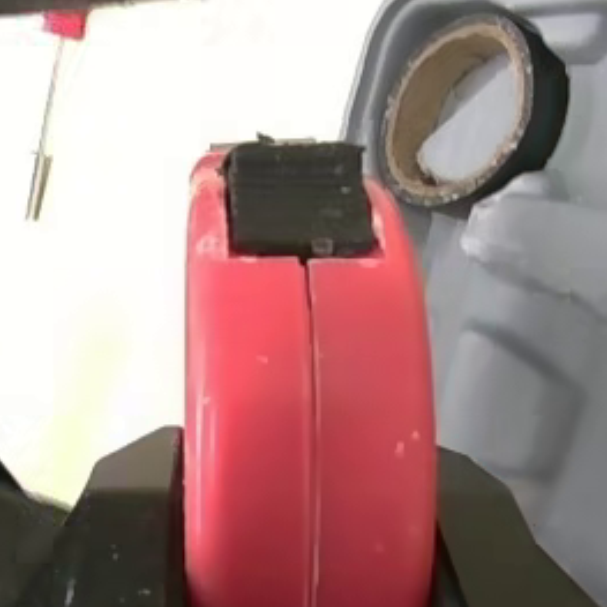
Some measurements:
Operator: Ignore everything else; how wide is the tape roll at pixel (474, 42)?
Robot: 42 mm wide.
